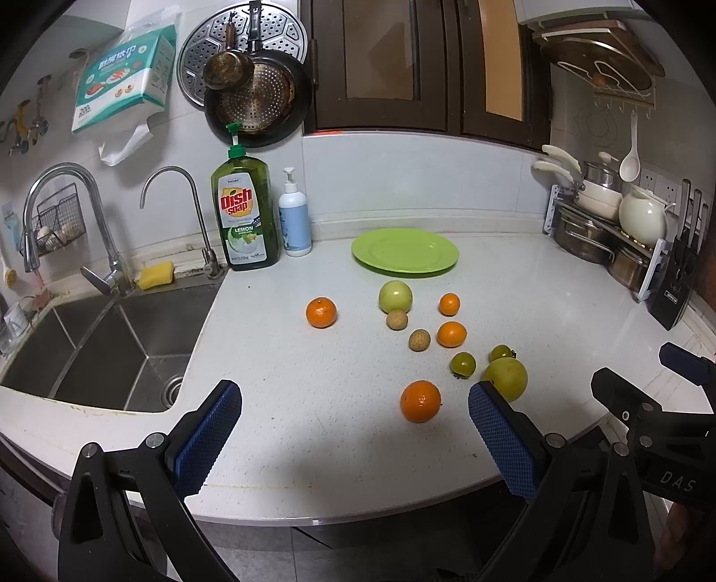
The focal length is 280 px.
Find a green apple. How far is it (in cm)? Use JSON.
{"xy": [396, 296], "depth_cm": 37.6}
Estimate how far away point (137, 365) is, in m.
0.55
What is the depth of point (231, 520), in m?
0.17
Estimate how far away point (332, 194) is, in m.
0.59
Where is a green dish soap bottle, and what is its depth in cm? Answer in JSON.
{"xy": [240, 182], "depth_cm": 42.6}
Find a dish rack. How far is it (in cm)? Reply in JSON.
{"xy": [560, 197], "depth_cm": 61.4}
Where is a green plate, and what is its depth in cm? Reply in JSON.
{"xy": [389, 249], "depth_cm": 57.4}
